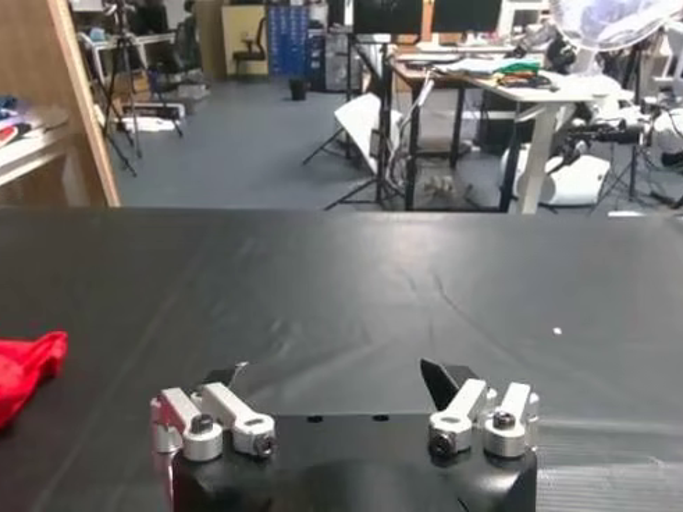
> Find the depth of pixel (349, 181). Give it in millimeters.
~3107 millimeters.
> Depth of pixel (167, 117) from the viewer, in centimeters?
~448.3 centimeters.
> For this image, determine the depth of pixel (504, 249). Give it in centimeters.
~53.2 centimeters.
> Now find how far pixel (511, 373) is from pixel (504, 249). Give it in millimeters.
~206 millimeters.
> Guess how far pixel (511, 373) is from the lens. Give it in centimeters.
~35.9 centimeters.
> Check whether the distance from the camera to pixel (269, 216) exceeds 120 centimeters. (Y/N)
N.
